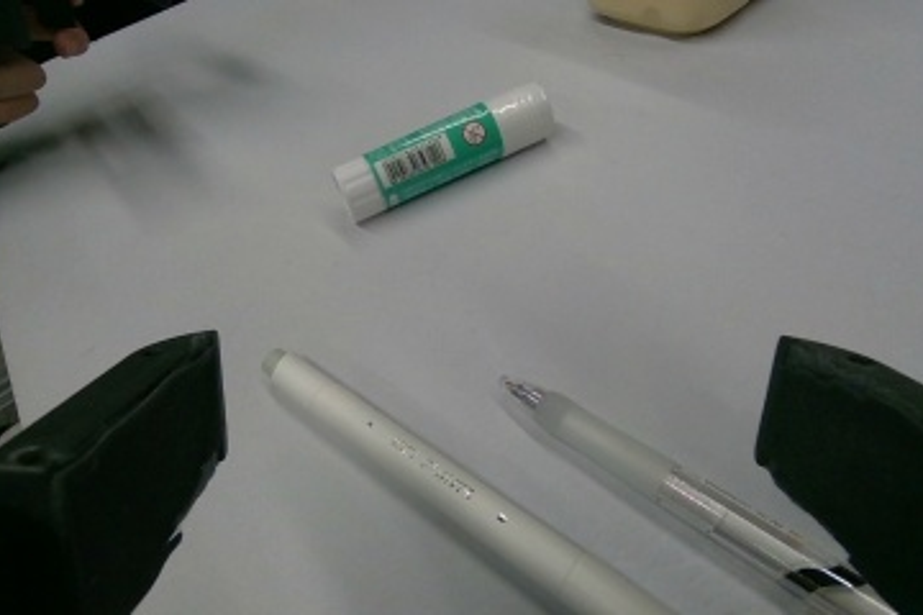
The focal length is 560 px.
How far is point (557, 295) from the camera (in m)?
0.19
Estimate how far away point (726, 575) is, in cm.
12.8
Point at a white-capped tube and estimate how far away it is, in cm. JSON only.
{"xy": [503, 124], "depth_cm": 23.7}
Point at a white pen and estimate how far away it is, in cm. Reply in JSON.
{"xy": [811, 575], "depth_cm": 12.4}
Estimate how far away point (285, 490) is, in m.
0.17
